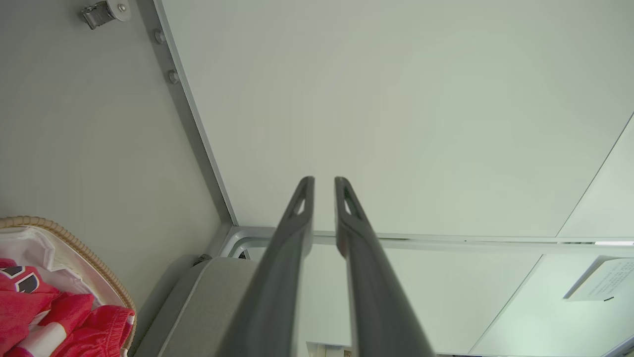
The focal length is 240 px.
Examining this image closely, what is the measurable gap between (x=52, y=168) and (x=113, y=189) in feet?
0.378

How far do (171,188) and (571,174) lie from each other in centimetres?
105.9

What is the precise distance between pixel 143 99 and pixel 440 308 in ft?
4.340

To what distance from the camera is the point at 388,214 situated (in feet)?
2.553

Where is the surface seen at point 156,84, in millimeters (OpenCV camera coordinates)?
(-398, -215, 595)

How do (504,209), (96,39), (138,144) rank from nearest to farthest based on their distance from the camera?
(96,39) < (138,144) < (504,209)

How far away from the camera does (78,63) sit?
1.342 feet

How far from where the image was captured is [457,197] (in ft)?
2.317

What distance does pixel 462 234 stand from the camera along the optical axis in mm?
789

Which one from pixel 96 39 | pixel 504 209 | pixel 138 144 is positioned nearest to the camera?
pixel 96 39

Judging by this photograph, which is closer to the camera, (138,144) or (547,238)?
(138,144)

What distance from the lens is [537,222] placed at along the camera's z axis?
0.716 metres

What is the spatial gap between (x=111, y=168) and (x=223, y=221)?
19.09 inches

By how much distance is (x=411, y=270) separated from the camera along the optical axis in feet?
3.008

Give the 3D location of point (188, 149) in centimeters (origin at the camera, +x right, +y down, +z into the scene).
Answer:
(-37.8, -6.1, 71.8)

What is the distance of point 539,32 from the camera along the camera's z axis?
17.65 inches

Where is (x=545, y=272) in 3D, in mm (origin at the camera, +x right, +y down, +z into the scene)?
(827, 370, 834)

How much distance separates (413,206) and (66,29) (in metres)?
0.882

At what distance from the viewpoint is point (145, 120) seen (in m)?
0.562

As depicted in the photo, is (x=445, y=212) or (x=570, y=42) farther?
(x=445, y=212)

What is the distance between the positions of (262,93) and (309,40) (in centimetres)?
16.6

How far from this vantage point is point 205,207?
2.621ft

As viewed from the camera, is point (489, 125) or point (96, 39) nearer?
point (96, 39)
